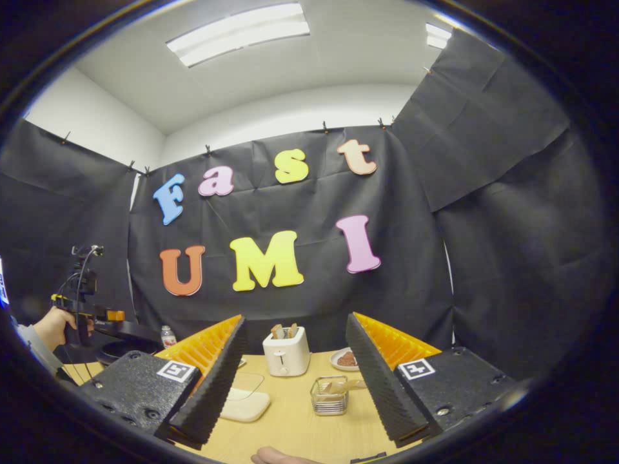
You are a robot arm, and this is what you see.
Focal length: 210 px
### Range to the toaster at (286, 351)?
Its depth is about 55.1 centimetres.

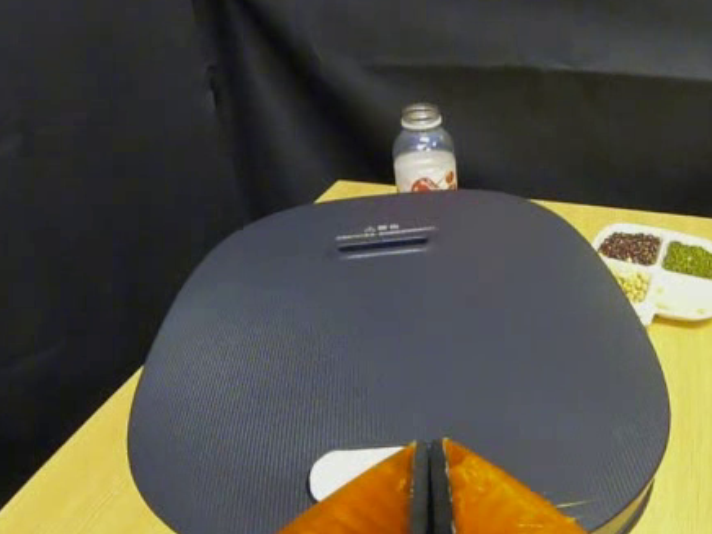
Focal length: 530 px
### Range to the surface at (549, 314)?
Its depth is about 18.4 centimetres.

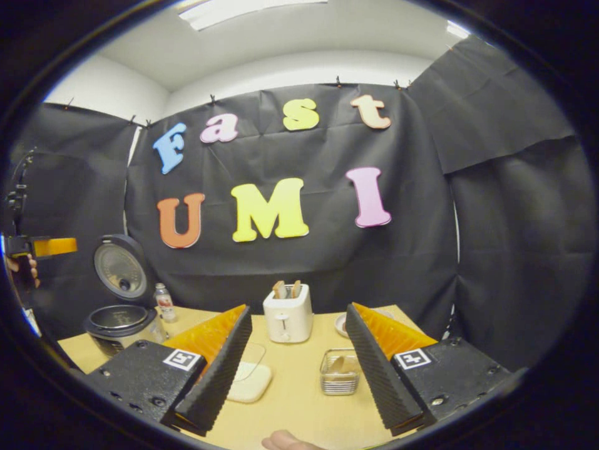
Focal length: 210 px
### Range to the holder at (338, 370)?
Its depth is about 29.4 centimetres.

